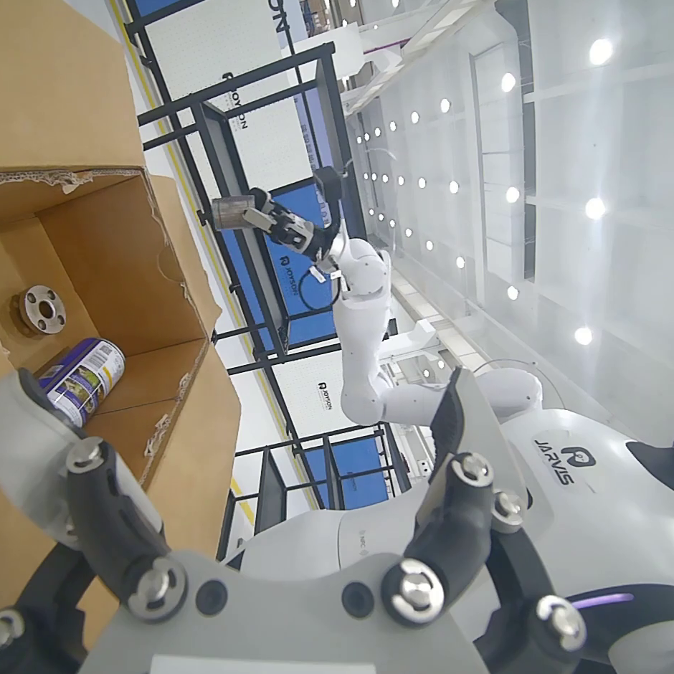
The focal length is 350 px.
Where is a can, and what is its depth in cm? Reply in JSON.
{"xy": [88, 378], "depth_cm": 36.1}
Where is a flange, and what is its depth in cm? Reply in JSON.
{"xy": [39, 310], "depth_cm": 37.9}
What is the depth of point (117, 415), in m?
0.37
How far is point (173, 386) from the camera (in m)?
0.39
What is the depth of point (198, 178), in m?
2.95
